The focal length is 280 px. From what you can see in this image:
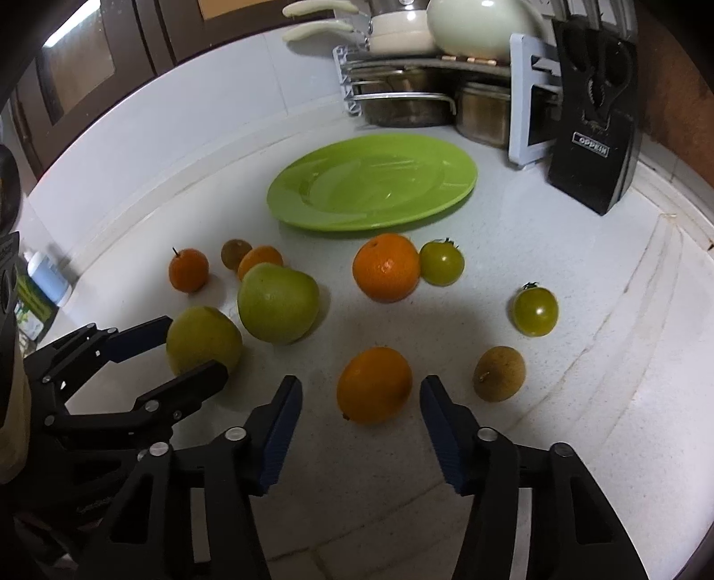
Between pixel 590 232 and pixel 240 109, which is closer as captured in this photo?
pixel 590 232

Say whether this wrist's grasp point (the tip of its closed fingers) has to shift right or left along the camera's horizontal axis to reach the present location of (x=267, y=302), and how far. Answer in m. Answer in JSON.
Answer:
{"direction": "left", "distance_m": 0.050}

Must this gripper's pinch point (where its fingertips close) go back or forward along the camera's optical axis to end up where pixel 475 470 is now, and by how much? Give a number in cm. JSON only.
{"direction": "back", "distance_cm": 6.7}

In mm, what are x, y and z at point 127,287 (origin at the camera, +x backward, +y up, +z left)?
(-260, 25, 301)

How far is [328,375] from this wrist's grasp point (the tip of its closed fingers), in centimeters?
2.9

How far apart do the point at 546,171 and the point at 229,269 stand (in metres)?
0.38

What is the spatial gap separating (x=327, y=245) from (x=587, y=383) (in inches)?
8.39

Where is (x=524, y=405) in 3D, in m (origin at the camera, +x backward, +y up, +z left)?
(-0.119, -0.052, -0.085)

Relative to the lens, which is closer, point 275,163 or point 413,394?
point 413,394

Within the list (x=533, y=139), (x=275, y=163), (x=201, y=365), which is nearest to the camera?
(x=201, y=365)

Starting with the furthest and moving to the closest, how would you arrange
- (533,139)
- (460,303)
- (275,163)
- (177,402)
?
(275,163) > (533,139) > (460,303) > (177,402)

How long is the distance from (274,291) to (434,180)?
19.8 cm

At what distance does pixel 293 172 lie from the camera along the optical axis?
29.4 cm

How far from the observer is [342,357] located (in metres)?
0.16

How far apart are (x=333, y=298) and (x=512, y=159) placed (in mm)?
255

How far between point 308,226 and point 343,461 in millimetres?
171

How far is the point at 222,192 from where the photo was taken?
0.35m

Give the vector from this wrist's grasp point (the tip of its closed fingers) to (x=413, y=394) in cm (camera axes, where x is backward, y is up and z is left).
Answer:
(-0.7, -0.9, -2.6)

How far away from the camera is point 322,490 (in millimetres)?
112

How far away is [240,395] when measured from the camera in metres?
0.15

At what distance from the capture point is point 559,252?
0.17m

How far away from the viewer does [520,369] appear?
4.33 inches

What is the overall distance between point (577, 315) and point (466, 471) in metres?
0.14

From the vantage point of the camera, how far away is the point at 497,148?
303 mm

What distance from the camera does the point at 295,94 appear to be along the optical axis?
1.370 feet

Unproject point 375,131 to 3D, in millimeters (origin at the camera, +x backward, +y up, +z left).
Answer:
(-400, 299, -24)

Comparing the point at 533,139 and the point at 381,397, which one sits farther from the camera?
the point at 533,139
